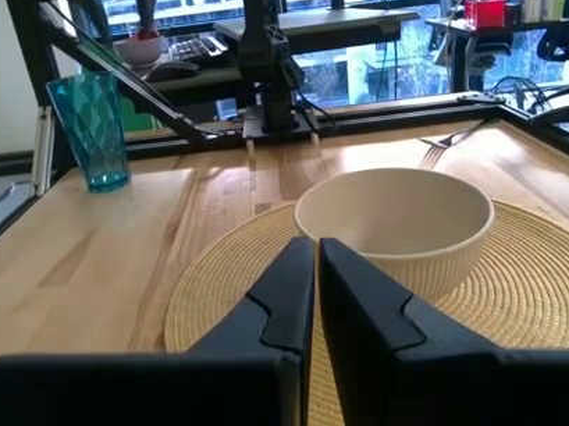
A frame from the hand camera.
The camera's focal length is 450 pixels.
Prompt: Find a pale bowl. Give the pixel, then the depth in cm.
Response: (x=394, y=227), 40 cm

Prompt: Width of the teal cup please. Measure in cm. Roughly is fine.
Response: 8

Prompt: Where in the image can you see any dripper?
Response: No dripper visible

